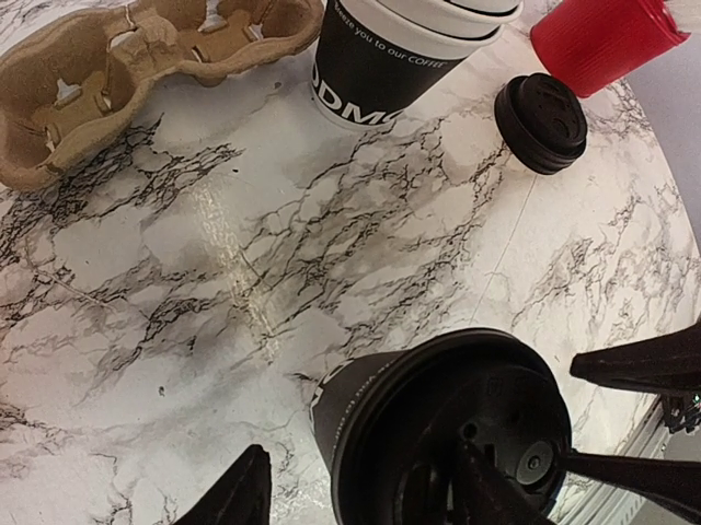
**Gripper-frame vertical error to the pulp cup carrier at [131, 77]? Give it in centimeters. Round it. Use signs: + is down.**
-12

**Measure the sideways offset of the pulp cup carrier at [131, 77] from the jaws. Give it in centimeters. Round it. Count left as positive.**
12

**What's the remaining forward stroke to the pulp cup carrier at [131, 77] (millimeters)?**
123

